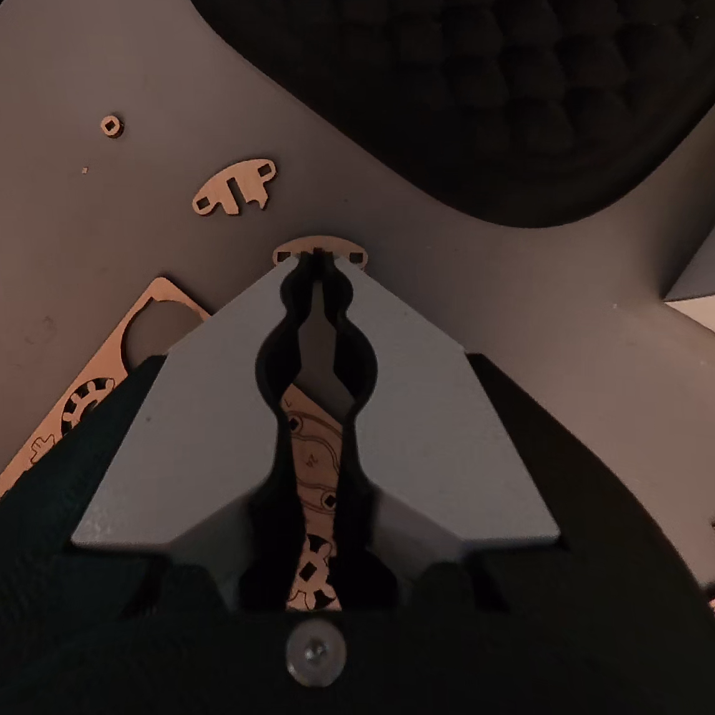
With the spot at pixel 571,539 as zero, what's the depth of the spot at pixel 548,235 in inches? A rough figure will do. 3 inches.
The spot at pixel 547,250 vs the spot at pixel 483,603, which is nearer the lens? The spot at pixel 483,603.
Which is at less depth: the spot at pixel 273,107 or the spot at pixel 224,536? The spot at pixel 224,536.
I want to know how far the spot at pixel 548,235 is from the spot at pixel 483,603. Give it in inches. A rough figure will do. 5 inches.
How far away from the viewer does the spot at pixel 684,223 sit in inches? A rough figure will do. 6 inches.
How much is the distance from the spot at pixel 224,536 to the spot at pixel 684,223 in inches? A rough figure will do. 6 inches.
